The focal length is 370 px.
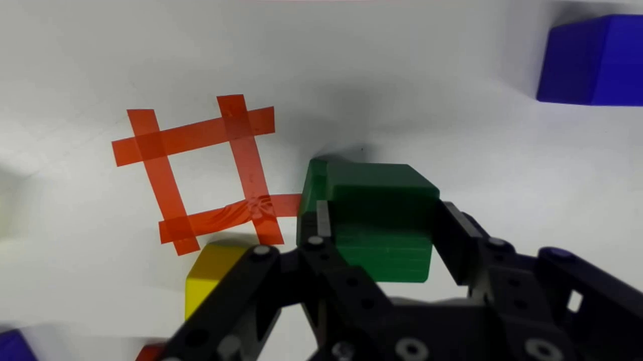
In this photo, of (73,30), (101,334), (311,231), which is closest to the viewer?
(311,231)

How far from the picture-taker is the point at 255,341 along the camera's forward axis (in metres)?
0.10

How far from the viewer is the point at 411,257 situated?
0.563 ft

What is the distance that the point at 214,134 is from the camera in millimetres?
257

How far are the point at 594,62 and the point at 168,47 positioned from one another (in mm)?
256

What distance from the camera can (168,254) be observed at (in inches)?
11.12

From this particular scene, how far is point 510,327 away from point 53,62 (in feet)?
0.95

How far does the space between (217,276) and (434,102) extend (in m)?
0.19

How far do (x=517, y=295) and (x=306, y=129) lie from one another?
0.19 m

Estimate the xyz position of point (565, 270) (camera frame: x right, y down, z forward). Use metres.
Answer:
(0.075, 0.027, 0.114)

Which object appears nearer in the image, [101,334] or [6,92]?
[6,92]

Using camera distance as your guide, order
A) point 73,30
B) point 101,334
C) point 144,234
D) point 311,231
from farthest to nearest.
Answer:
point 101,334, point 144,234, point 73,30, point 311,231

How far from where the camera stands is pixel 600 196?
282 millimetres

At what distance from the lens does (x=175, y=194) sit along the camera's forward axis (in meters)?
0.27

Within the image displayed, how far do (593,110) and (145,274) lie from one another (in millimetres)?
354

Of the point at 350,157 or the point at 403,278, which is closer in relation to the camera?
the point at 403,278

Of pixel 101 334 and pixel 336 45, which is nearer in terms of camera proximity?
pixel 336 45

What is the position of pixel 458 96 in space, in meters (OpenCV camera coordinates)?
(0.094, -0.060, 0.256)

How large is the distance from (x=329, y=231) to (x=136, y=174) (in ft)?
0.61

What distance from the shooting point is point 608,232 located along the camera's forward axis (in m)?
0.29

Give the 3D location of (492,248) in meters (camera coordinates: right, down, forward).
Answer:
(0.058, 0.023, 0.126)

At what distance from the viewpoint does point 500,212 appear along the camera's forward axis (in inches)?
11.14

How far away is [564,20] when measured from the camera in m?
0.24
